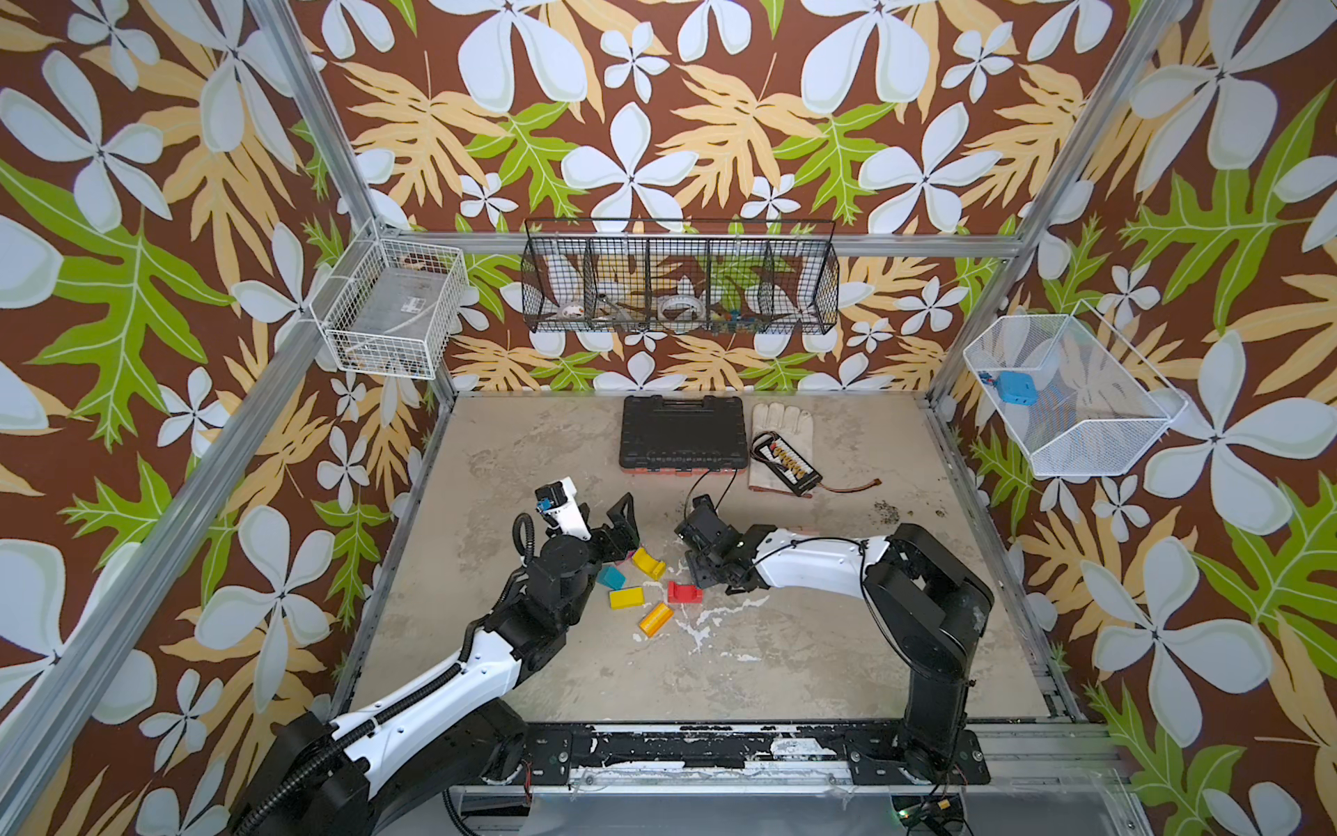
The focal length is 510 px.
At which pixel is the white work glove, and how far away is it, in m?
(795, 427), 1.149 m
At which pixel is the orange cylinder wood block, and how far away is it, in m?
(654, 622), 0.876 m
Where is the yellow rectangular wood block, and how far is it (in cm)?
(634, 597), 90.6 cm
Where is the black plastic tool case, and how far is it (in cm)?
(708, 432), 110.3 cm
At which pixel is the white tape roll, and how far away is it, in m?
(671, 306), 0.999 m
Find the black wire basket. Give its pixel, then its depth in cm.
(611, 276), 99.4 cm
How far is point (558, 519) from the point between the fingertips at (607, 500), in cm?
12.3
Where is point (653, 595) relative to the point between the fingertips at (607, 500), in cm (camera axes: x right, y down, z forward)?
6.9, 18.2, 11.4
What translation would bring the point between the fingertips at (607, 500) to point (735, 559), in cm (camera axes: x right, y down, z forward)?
18.4, 6.6, -11.6
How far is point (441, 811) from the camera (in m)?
0.704
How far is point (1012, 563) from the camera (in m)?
1.006
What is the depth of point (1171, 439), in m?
0.670
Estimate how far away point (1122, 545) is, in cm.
75.0
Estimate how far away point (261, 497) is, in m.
0.685
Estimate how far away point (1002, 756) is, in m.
0.772
